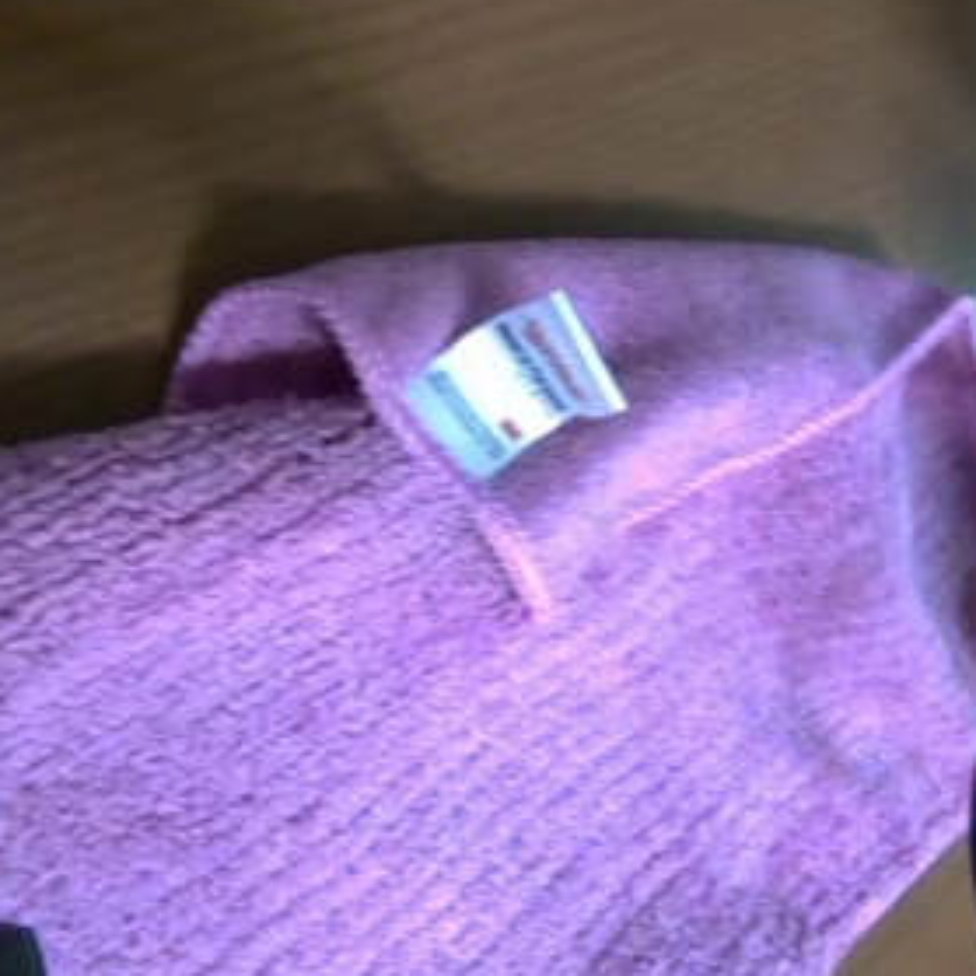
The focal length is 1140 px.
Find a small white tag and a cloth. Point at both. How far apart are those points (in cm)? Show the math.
Small white tag: pixel (526, 376), depth ≈ 17.9 cm
Cloth: pixel (439, 771), depth ≈ 20.1 cm
Gap across the image ≈ 6.8 cm
Depth gap = 20.1 − 17.9 = 2.2 cm
Straight-line distance = √(gap across the image² + depth gap²) = √(6.8² + 2.2²) = 7.1 cm
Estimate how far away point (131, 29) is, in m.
0.172
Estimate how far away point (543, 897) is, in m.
0.226
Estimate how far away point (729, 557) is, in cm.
24.8
